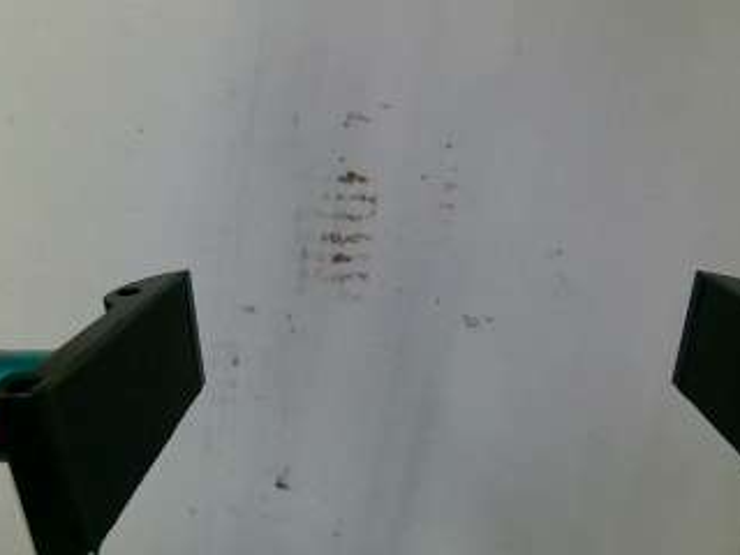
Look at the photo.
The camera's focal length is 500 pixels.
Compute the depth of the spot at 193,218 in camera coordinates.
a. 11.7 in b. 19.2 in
a.

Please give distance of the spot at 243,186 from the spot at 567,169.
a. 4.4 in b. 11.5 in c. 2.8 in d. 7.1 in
d.

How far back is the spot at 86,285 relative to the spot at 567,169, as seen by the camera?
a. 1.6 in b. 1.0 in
a.

